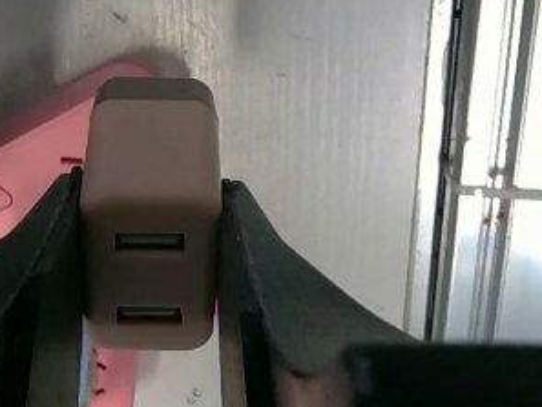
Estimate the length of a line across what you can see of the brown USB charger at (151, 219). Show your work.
Real span ≈ 5.5 cm
Edge pixels: (151, 77), (151, 349)
Span in pixels = 349 - 77 = 272 px
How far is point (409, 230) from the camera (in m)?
0.27
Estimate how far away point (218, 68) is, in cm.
26.0
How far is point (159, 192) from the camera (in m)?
0.13
